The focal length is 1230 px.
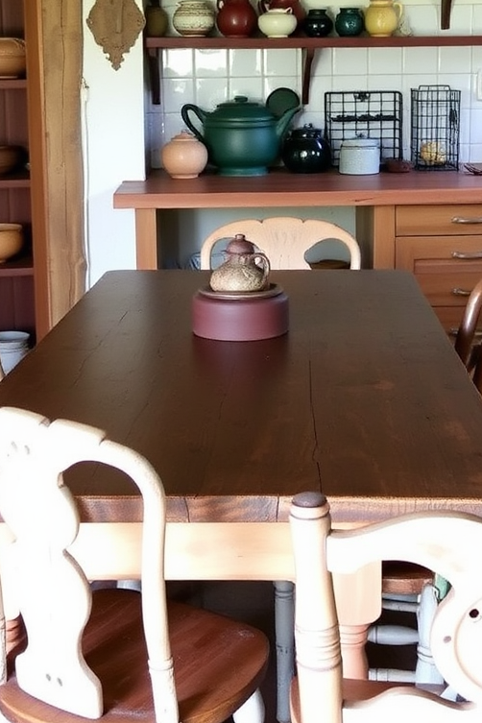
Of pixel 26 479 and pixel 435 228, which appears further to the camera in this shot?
pixel 435 228

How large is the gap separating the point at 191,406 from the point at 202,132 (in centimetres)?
280

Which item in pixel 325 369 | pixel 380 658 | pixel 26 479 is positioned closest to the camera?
pixel 26 479

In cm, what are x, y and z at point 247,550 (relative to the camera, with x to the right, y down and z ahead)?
(1, 27, 181)

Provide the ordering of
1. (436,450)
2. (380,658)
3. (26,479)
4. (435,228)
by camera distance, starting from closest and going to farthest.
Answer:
1. (26,479)
2. (436,450)
3. (380,658)
4. (435,228)

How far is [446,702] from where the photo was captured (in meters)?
1.28

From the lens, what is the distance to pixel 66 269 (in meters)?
4.51

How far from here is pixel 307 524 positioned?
1.19 metres

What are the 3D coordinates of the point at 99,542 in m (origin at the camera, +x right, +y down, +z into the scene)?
(-0.21, 0.26, 1.82)

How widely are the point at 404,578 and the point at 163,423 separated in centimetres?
48

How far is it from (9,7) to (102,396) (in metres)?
3.35

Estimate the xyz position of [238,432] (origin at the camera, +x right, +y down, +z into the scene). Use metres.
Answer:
(0.00, 0.11, 1.97)

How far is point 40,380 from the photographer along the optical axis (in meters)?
2.27

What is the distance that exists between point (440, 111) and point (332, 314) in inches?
95.3

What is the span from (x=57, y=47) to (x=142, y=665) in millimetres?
2962

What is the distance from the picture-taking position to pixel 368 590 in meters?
1.79

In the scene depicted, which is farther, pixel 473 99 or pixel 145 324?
pixel 473 99

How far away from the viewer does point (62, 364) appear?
7.83ft

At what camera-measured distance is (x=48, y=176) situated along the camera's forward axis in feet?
14.6

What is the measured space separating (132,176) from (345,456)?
2841 millimetres

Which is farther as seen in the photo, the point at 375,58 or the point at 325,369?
the point at 375,58

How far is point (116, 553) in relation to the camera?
1829mm

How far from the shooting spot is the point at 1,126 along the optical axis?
5.18 m
